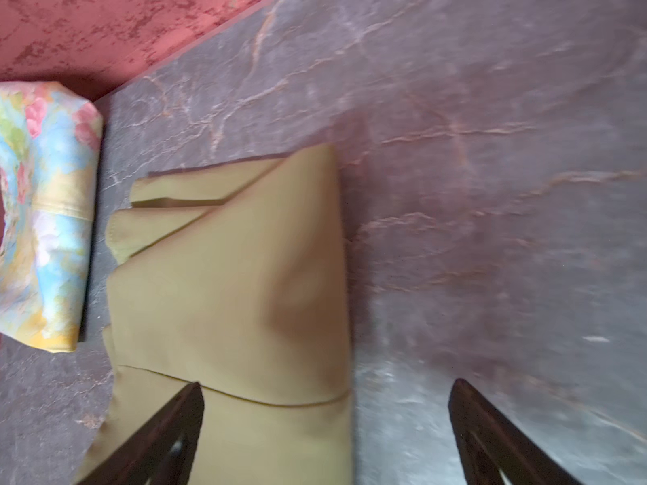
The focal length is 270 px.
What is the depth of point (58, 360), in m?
0.282
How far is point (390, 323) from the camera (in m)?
0.136
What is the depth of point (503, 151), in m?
0.122
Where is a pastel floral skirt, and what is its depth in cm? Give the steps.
Location: (37, 210)
Edge pixels: (21, 81), (21, 342)
Apparent span = 342 - 81 = 261 px
True span ~ 22.9 cm
Distance = focal length * true span / apparent span = 270 * 22.9 / 261 = 23.7 cm
